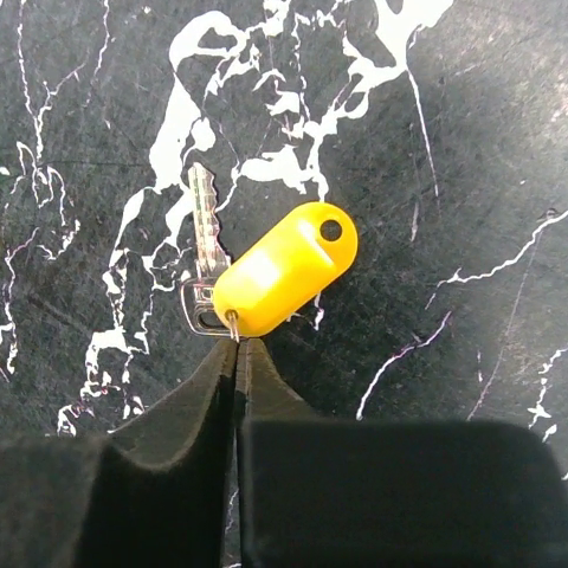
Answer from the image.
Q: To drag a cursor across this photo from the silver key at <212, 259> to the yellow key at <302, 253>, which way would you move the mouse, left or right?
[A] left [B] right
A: [B] right
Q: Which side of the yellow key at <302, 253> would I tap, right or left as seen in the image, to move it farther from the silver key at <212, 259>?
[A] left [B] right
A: [A] left
